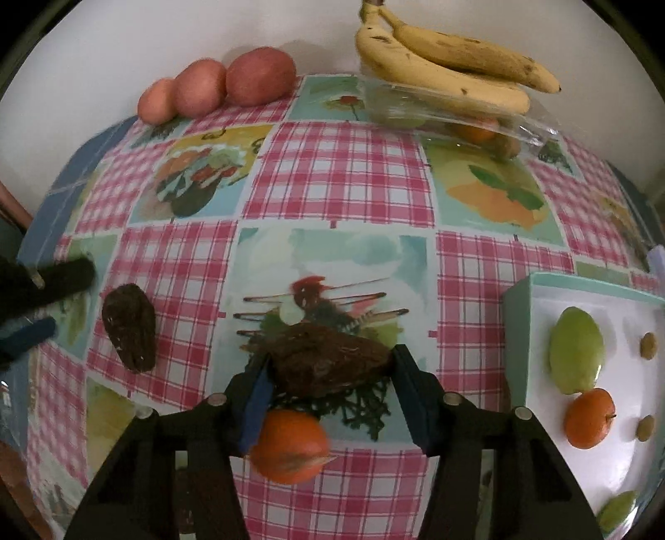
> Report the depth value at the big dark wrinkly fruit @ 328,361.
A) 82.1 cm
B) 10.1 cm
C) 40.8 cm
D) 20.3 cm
B
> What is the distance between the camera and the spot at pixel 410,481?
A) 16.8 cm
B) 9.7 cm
B
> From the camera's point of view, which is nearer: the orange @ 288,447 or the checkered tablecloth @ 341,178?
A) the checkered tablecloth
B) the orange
B
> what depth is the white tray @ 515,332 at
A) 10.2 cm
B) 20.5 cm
A
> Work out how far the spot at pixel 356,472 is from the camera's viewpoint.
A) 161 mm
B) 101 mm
B
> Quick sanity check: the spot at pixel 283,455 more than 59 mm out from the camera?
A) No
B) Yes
B
